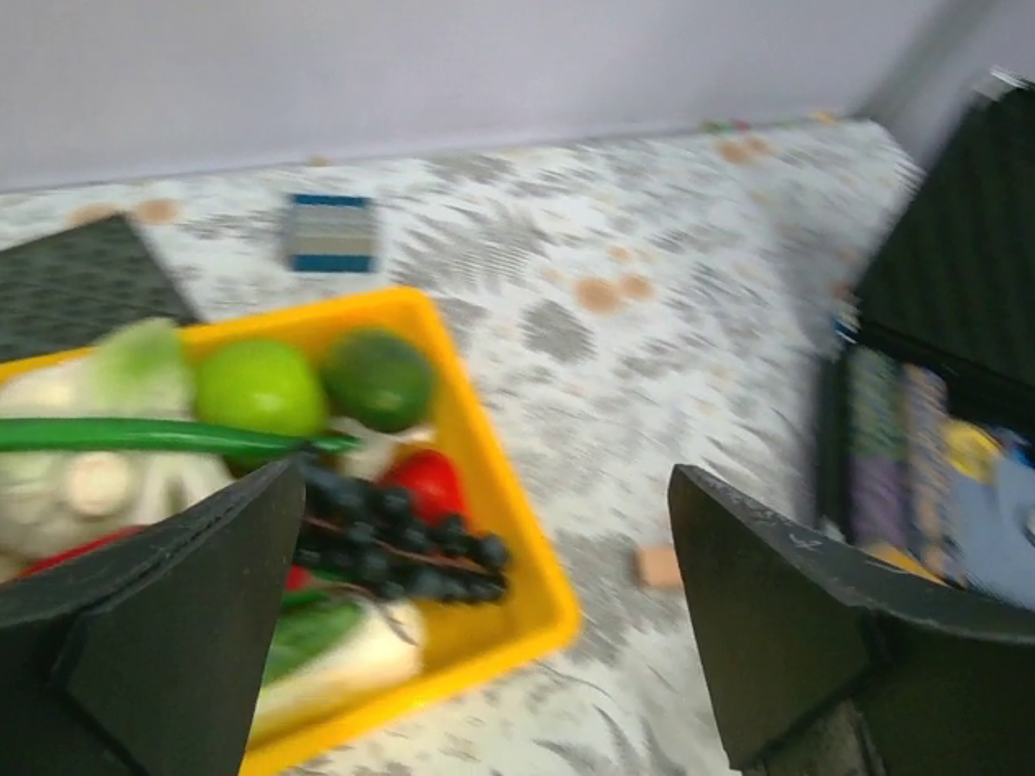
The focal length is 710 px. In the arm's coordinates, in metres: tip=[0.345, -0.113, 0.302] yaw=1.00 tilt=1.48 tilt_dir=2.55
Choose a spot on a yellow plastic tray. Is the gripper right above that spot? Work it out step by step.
Yellow plastic tray: at (525, 557)
Where the gripper would land: (377, 698)
Error right in the picture: about 0.076 m
Error up in the picture: about 0.080 m
Picture right, in the arm's axes = (cos(yaw), sin(yaw)) = (cos(1.00), sin(1.00)) = (0.540, 0.841)
Picture up, in the arm's axes = (-sin(yaw), cos(yaw)) = (-0.841, 0.540)
Move = error right * picture right + error up * picture up = 0.076 * (0.540, 0.841) + 0.080 * (-0.841, 0.540) = (-0.026, 0.107) m
Goal = tip + move = (0.345, -0.113) + (-0.026, 0.107) = (0.319, -0.006) m
Length of the move = sqrt((-0.026)^2 + 0.107^2) = 0.110 m
Lined up (within 0.02 m)? 0.110 >= 0.02, so no
